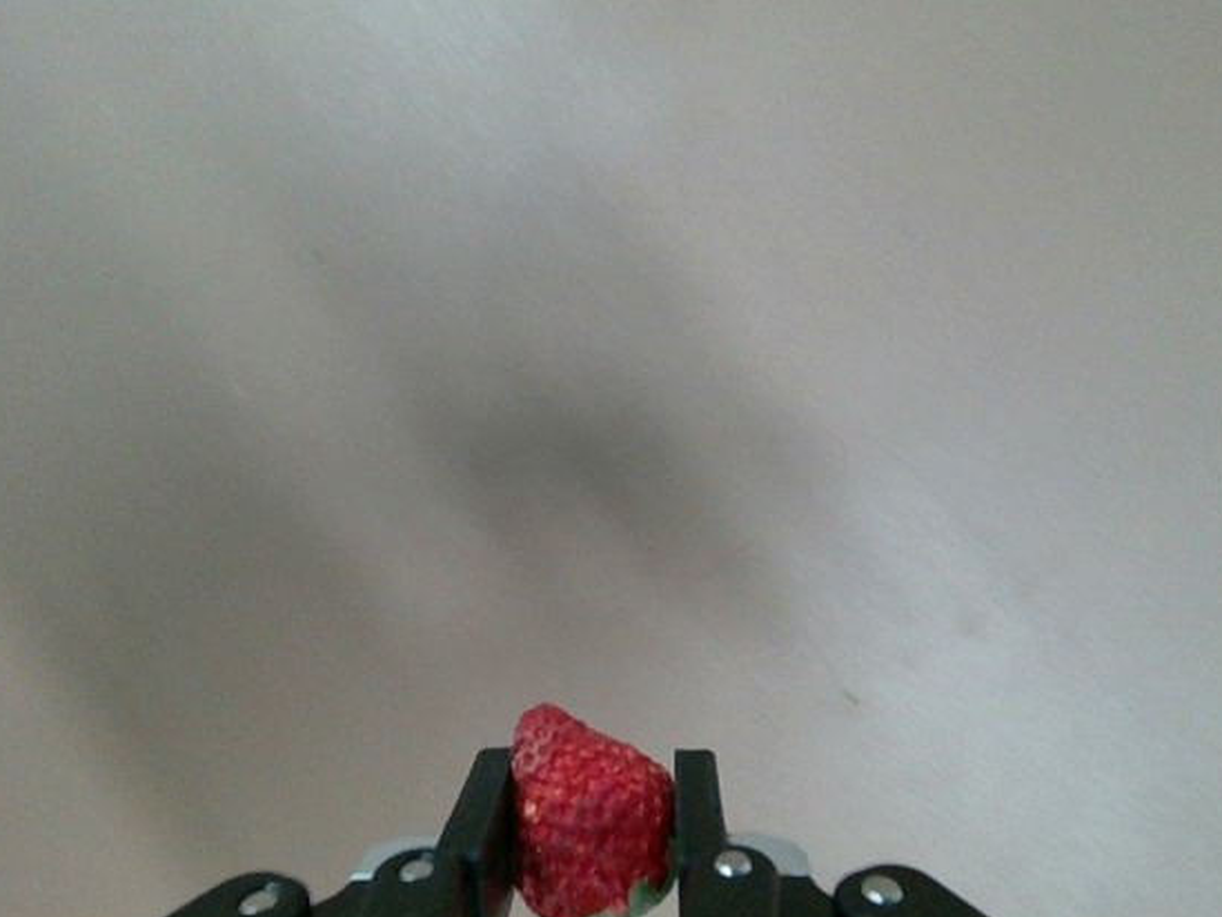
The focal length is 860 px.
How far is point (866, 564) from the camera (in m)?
0.286
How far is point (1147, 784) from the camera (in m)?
0.272
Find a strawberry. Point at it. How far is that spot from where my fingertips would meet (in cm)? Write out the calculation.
Where the fingertips would meet: pixel (596, 795), depth ≈ 16.4 cm
Strawberry: pixel (595, 800), depth ≈ 13.1 cm
Forward = object depth - fingertip depth = 13.1 - 16.4 = -3.3 cm
Right of the fingertips ≈ 0.2 cm
Down from the fingertips ≈ -1.1 cm
Total distance = sqrt(forward^2 + right^2 + down^2) = sqrt((-3.3)^2 + 0.2^2 + (-1.1)^2) = 3.5 cm
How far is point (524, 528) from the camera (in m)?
0.302
